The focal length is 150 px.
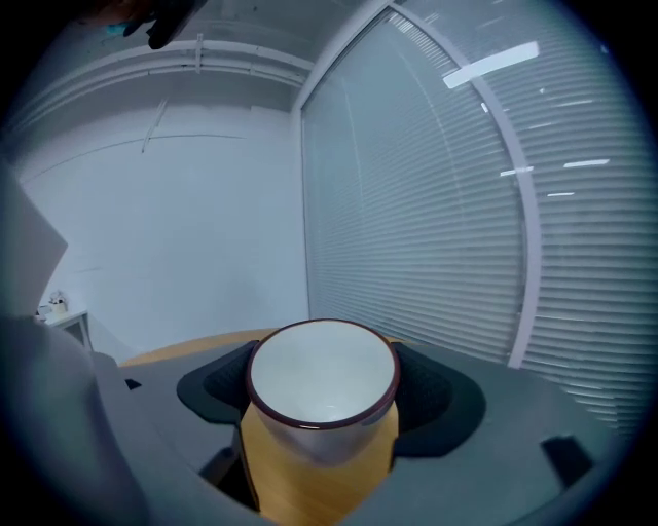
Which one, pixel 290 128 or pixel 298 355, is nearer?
pixel 298 355

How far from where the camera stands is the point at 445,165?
320 millimetres

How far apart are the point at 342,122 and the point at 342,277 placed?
2.613 ft

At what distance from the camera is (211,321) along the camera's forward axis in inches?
27.25

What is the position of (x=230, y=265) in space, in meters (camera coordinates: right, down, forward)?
(-0.536, 0.008, 0.764)

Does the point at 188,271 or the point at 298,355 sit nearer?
the point at 298,355

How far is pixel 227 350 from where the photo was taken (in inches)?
2.74

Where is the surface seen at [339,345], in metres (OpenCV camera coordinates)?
(0.006, 0.050, 0.088)

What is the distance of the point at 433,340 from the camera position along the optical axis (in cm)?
38.1

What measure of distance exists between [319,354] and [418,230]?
1.491 feet

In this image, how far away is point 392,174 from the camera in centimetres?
46.6

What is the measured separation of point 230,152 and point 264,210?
0.440 metres

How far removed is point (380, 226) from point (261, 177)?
0.799 metres

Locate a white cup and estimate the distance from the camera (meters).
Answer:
(323,375), 0.073 meters

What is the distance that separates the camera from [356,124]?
56.1cm

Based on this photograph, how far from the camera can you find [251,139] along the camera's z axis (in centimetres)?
79.8

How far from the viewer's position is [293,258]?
0.967 metres

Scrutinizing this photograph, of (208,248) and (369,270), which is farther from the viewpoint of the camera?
(208,248)
